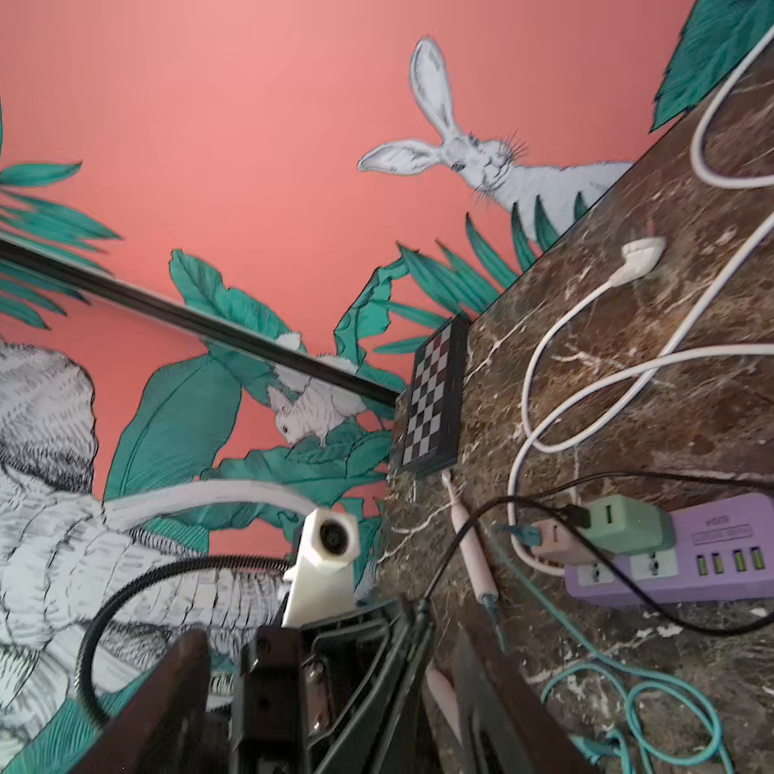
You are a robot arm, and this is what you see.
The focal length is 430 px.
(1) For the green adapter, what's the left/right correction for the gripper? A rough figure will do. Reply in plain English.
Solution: Centering the tool tip on the green adapter calls for a sideways translation of 21 cm to the right.
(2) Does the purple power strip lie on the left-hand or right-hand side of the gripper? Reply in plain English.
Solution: The purple power strip is positioned to the gripper's right.
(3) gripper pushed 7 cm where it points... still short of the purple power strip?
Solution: yes
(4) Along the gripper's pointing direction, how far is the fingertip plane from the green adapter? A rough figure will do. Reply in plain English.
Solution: The forward offset of the green adapter from the gripper's fingertips along the tool axis is 17 cm.
